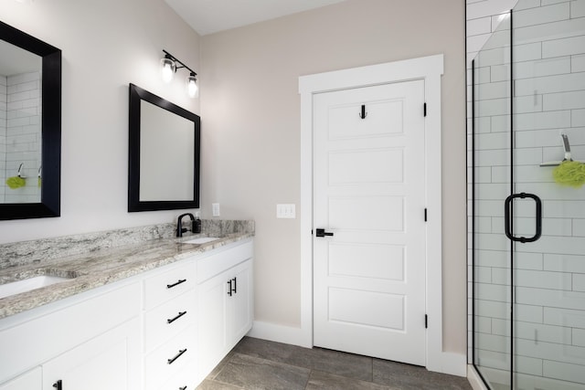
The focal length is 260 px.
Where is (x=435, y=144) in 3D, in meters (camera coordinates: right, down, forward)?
(1.03, -0.36, 1.87)

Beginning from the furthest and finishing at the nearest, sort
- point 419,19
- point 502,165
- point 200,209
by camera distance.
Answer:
point 200,209, point 419,19, point 502,165

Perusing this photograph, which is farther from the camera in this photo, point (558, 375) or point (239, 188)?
point (239, 188)

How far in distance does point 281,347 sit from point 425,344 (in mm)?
1110

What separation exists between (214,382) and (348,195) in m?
1.62

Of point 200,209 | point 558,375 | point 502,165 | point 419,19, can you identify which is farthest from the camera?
point 200,209

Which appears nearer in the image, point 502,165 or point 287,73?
point 502,165

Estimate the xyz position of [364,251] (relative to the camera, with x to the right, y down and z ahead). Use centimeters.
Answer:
(57, 45, 206)

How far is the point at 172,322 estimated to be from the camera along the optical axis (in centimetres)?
139

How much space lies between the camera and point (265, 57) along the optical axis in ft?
7.63

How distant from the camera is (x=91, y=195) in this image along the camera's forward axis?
1.56 meters

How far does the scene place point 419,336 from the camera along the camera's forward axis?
1.92 meters

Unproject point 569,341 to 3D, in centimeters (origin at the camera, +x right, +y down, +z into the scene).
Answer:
(126, 67, 118)

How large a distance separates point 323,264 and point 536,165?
4.88ft

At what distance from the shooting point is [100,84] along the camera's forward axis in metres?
1.60

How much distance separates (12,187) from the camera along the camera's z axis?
1216mm

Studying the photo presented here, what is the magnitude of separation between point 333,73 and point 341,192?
967mm

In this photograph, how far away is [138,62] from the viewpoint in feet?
6.11

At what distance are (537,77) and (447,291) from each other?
55.4 inches

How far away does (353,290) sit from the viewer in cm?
208

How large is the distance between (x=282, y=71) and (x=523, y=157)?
1.81 m

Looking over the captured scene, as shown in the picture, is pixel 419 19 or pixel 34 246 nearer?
pixel 34 246

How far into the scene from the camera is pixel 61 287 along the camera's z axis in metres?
0.90
